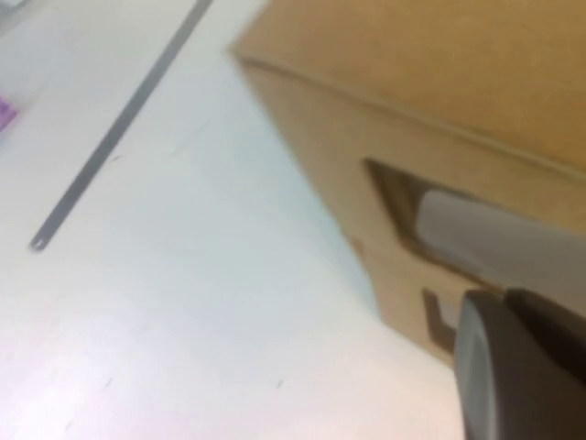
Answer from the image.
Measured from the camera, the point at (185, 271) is 56.0 centimetres away.
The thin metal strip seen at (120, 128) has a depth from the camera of 72.8 centimetres.
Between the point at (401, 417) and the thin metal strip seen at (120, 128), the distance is 51.5 centimetres.
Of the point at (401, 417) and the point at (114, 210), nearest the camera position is the point at (401, 417).
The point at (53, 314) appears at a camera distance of 59.5 centimetres.
